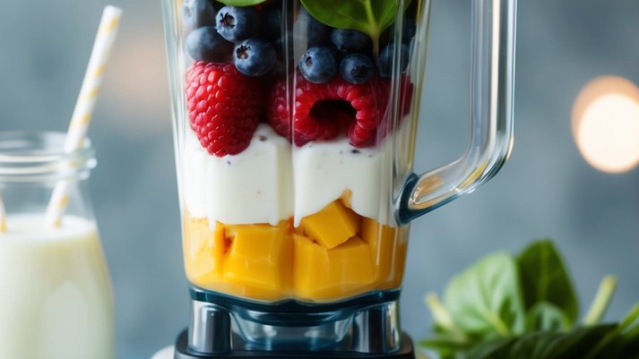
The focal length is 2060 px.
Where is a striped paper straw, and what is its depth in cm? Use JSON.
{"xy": [84, 104], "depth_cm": 110.0}
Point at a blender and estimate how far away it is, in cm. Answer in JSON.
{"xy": [306, 131], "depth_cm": 95.1}
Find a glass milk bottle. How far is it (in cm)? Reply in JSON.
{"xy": [28, 287], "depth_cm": 109.6}
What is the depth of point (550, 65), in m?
1.383
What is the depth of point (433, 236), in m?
1.415
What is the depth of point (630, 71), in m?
1.388
